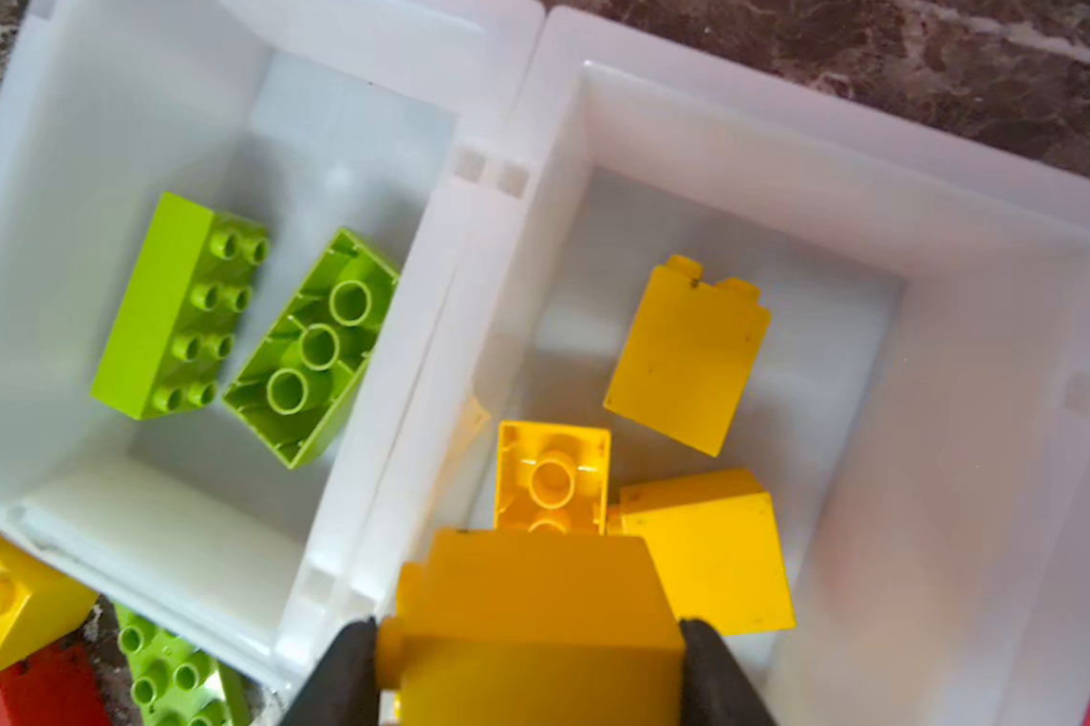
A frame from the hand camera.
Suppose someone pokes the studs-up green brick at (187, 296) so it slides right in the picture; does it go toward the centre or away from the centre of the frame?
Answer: toward the centre
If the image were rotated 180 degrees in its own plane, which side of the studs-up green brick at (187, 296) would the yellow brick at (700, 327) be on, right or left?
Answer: left
